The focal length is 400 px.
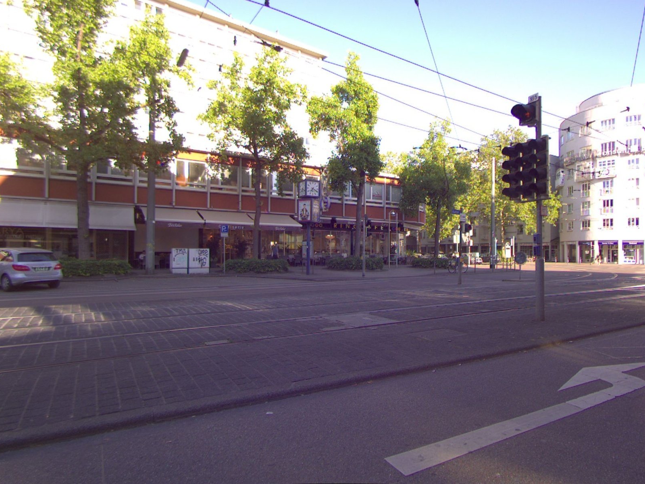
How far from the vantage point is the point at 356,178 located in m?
29.4

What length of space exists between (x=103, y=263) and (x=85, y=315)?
534 inches

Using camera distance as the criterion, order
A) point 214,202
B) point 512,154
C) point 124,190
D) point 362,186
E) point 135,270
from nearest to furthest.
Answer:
point 512,154 → point 135,270 → point 124,190 → point 214,202 → point 362,186

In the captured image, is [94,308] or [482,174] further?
[482,174]

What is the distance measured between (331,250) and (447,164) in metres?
13.4

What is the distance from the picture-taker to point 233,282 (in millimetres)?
18578

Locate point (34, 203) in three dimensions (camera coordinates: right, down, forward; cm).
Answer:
(-1604, -205, 2307)

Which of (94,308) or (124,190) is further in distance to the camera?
(124,190)

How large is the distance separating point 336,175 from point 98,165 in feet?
49.0

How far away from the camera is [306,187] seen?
76.3ft

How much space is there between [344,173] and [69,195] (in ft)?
55.2

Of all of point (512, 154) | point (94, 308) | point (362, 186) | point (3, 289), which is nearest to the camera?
point (512, 154)

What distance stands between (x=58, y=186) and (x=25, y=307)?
17359mm

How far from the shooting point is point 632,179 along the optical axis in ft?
183

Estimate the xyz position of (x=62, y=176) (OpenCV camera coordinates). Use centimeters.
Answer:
(-1498, -365, 2377)

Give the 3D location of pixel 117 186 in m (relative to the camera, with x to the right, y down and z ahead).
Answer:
(-12.64, -3.31, 25.25)

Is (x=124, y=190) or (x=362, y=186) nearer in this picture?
(x=124, y=190)

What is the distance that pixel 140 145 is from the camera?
65.0ft

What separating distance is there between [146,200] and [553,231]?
73408 millimetres

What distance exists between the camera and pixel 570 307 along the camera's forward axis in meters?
8.88

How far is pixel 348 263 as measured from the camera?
27668mm

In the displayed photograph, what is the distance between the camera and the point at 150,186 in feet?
73.6

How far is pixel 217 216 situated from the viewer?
86.9 feet
